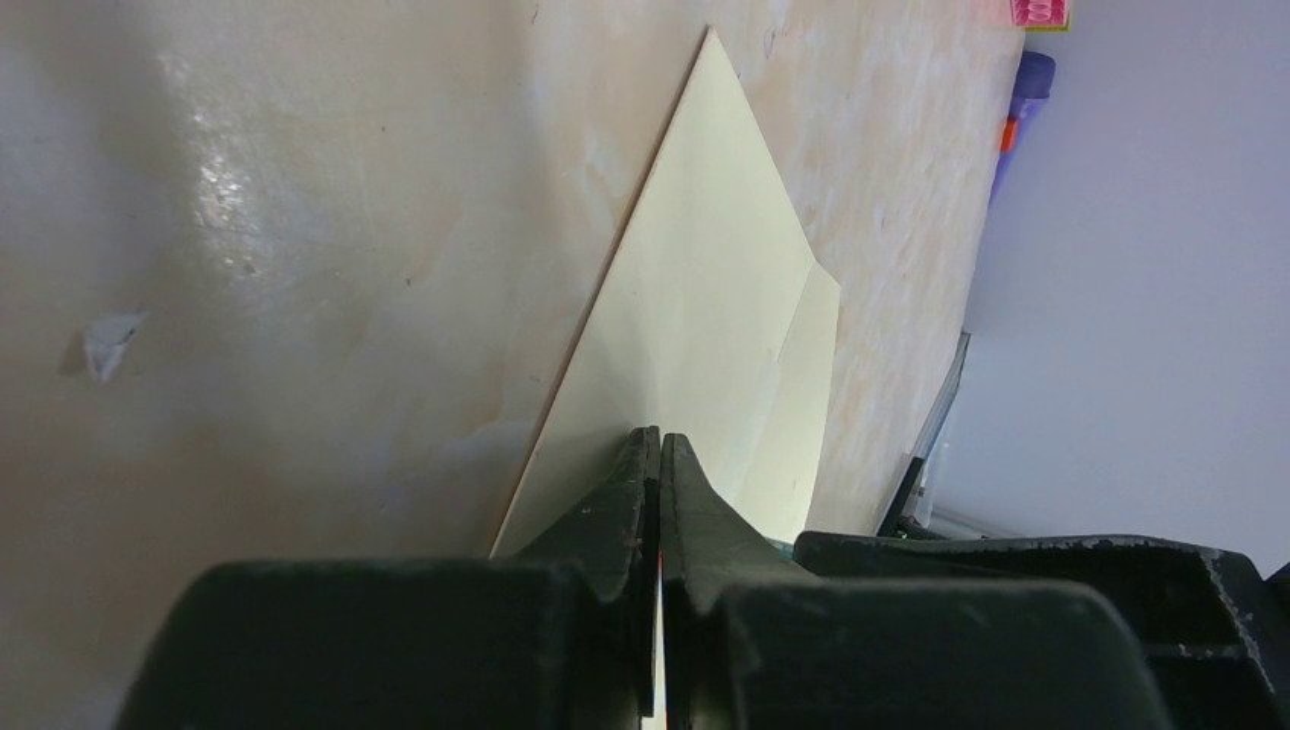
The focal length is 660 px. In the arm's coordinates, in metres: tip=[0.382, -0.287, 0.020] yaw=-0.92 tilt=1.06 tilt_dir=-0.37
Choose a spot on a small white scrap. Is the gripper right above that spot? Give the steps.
Small white scrap: pixel (110, 333)
Spot straight below the gripper: (633, 443)
Offset right in the image ≈ -0.089 m
Offset up in the image ≈ 0.054 m
Image right, in the arm's axes = (cos(yaw), sin(yaw)) = (cos(-0.92), sin(-0.92)) = (0.606, -0.796)
Image up, in the arm's axes = (-sin(yaw), cos(yaw)) = (0.796, 0.606)
Move = offset right · image right + offset up · image up = -0.089 · (0.606, -0.796) + 0.054 · (0.796, 0.606) = (-0.011, 0.104) m
New position = tip + move = (0.382, -0.287) + (-0.011, 0.104) = (0.371, -0.183) m
Length of the move = √((-0.011)² + 0.104²) = 0.105 m
Lined up (within 0.02 m)? 0.105 ≥ 0.02, so no
